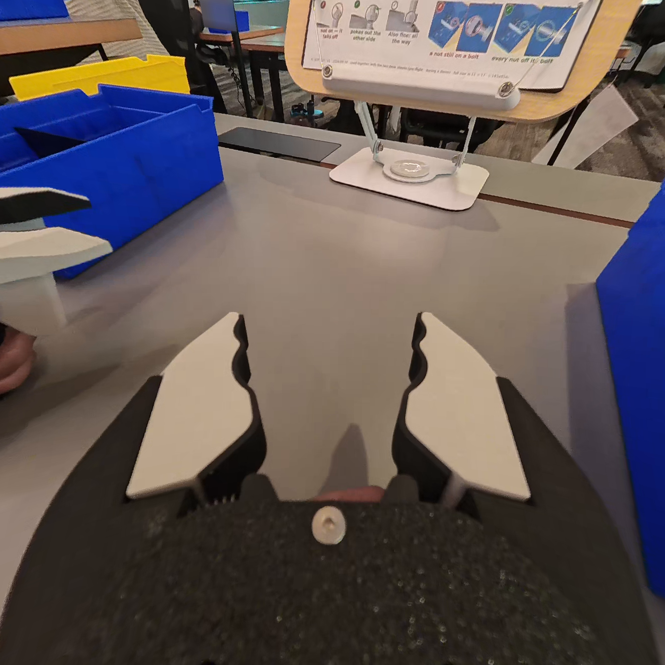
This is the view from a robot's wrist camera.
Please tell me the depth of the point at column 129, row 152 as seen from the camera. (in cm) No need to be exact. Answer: Around 30 centimetres.
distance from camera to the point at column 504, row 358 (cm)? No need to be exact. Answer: Around 23 centimetres.
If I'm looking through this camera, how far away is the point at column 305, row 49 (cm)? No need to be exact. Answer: Around 33 centimetres.
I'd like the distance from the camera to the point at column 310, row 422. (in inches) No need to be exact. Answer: Around 8 inches.
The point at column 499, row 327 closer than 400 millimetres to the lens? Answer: Yep.
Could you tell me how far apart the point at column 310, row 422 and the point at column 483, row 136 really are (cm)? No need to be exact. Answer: Around 178 centimetres.
